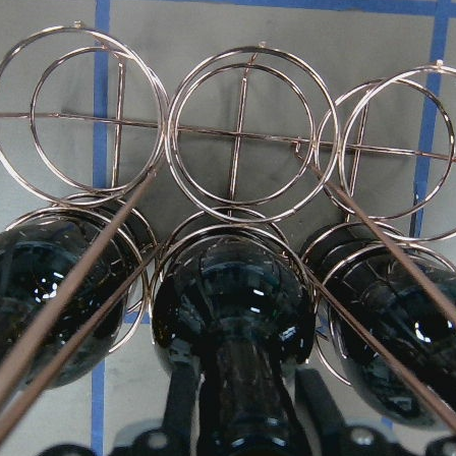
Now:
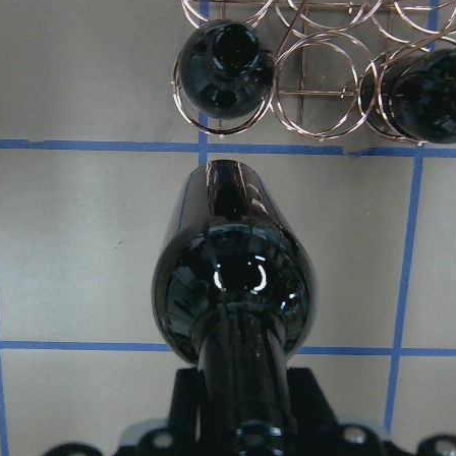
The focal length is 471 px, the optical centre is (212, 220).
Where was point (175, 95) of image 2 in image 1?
hidden
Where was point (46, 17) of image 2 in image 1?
out of view
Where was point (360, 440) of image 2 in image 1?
on the gripper
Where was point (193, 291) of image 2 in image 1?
moved
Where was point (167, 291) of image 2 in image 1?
moved
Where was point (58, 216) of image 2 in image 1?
out of view
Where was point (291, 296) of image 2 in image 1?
moved
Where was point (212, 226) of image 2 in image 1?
moved
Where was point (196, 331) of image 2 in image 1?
moved
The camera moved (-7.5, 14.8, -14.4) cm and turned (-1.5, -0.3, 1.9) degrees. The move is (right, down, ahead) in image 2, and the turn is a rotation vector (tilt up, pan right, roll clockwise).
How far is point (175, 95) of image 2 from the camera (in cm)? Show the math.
Match in image 1: hidden, so can't triangulate
Estimated depth ~ 49.6 cm
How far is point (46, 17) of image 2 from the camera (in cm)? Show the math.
Match in image 1: out of view, so can't triangulate
Estimated depth ~ 48.6 cm
